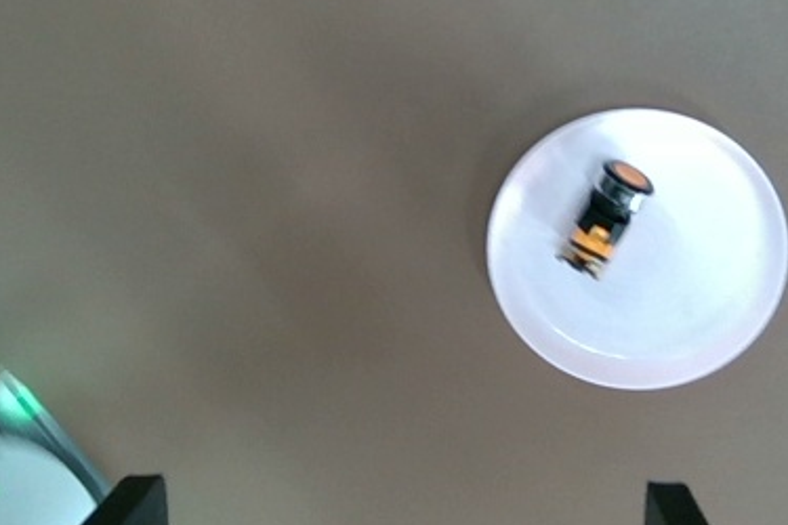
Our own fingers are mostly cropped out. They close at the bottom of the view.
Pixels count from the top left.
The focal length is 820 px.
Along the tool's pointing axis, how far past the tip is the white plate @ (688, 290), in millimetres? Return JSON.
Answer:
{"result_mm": 360}
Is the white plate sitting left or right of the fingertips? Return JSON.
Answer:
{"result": "right"}
